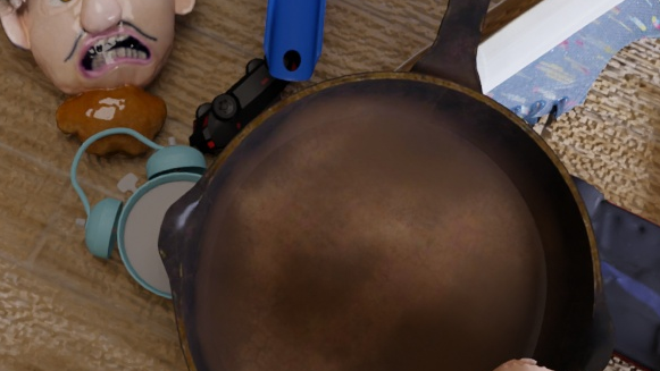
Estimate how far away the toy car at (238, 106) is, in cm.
63.9
